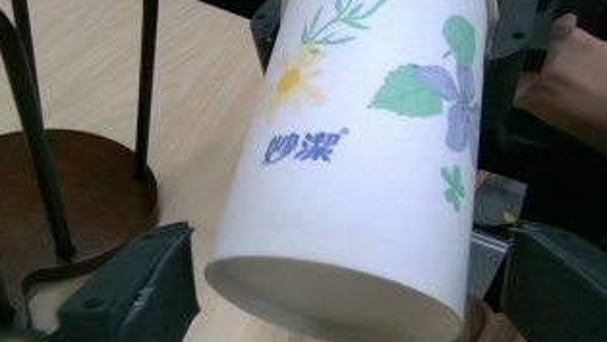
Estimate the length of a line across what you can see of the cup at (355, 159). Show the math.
Actual span ≈ 4.5 cm
Edges: (244, 147), (474, 172)
Span in the image = √((474 − 244)² + (172 − 147)²) = 231 px
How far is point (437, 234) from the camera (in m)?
0.070
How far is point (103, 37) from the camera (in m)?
0.369
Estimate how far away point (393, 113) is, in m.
0.072
